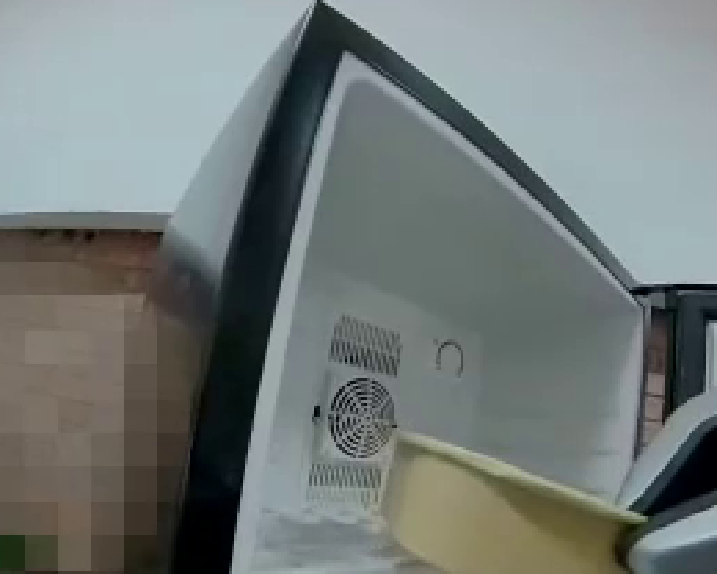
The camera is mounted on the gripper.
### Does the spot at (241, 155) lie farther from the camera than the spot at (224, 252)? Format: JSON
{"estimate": true}

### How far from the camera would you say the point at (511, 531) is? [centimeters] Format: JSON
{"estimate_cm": 12.9}

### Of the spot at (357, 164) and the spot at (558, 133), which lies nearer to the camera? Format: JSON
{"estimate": "spot at (357, 164)"}

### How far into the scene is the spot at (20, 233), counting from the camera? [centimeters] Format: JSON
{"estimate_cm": 104.6}

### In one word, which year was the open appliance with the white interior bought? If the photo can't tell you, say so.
Unknown

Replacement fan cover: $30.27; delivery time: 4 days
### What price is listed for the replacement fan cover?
It's $30.27

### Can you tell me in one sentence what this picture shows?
An open fridge-like appliance with a white interior and a round vent grille on its back wall, with a pale yellow object held by a gripper at its opening.

